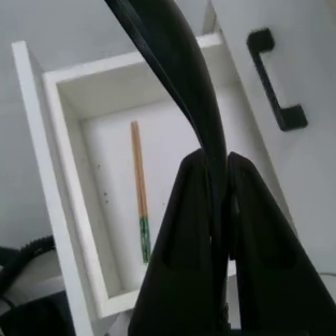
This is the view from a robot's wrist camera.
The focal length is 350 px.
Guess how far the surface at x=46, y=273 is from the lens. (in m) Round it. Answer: Measured from the camera, the surface at x=46, y=273 is 0.67 meters away.
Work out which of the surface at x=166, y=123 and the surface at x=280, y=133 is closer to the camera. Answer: Comparing the surface at x=166, y=123 and the surface at x=280, y=133, the smaller distance from the camera belongs to the surface at x=280, y=133.
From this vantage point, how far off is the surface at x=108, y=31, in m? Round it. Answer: As far as I can tell, the surface at x=108, y=31 is 1.04 meters from the camera.
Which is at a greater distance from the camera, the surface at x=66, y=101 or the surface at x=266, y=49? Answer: Of the two, the surface at x=66, y=101 and the surface at x=266, y=49, the farther is the surface at x=66, y=101.
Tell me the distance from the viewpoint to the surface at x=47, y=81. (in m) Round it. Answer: From where the picture was taken, the surface at x=47, y=81 is about 0.48 meters away.
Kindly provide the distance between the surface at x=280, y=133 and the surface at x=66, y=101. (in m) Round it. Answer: The actual distance between the surface at x=280, y=133 and the surface at x=66, y=101 is close to 0.32 meters.
